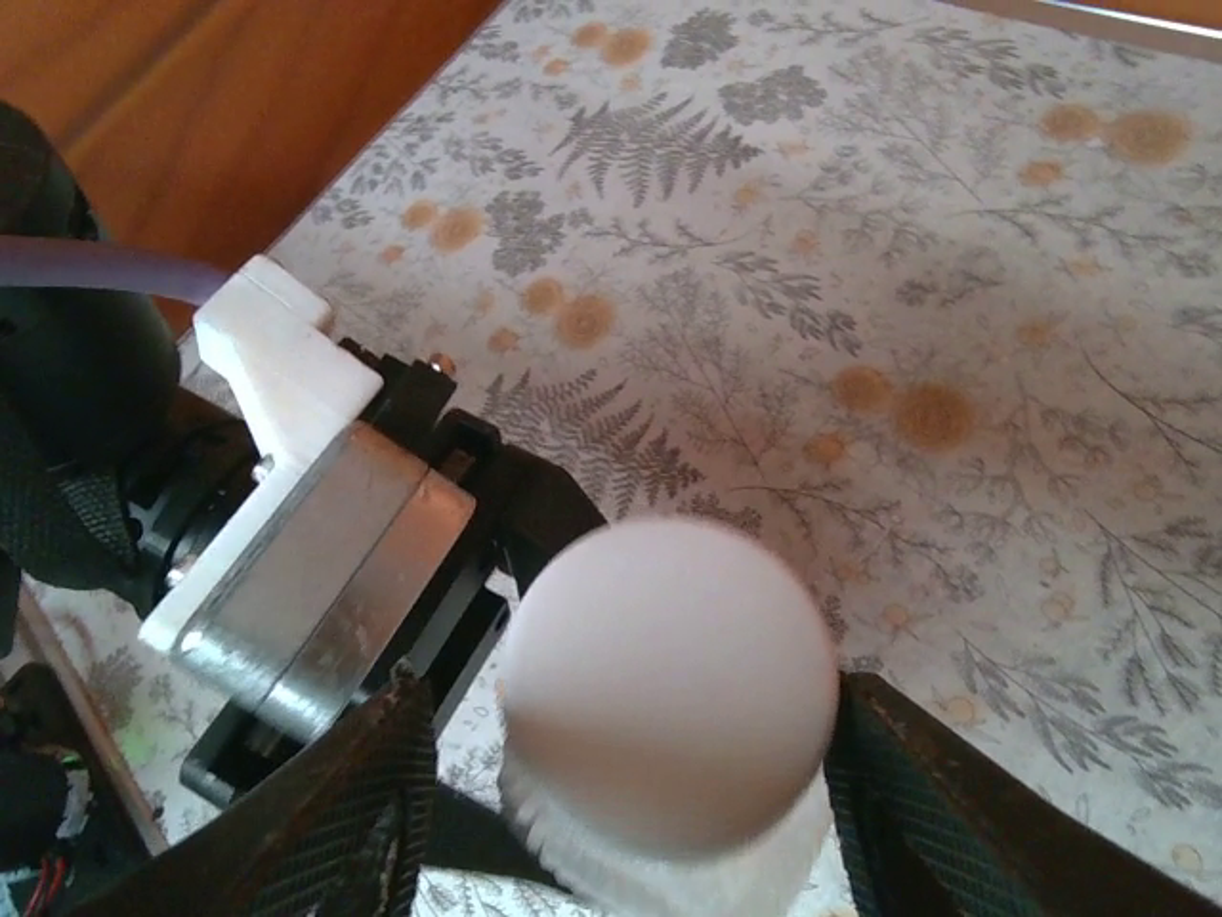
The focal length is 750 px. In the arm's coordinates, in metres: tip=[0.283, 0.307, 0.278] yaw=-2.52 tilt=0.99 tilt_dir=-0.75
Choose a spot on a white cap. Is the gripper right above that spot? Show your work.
White cap: at (669, 698)
Where the gripper would land: (629, 714)
Error right in the image ~ 0.009 m
Error up in the image ~ -0.001 m
Image right, in the arm's axes = (cos(yaw), sin(yaw)) = (cos(-2.52), sin(-2.52)) = (-0.813, -0.582)
Image up, in the arm's axes = (-sin(yaw), cos(yaw)) = (0.582, -0.813)
Move = error right * image right + error up * image up = 0.009 * (-0.813, -0.582) + (-0.001) * (0.582, -0.813) = (-0.008, -0.004) m
New position = tip + move = (0.283, 0.307) + (-0.008, -0.004) = (0.275, 0.303) m
Distance to move = sqrt((-0.008)**2 + (-0.004)**2) = 0.009 m
Lined up (within 0.02 m)? 0.009 < 0.02, so yes
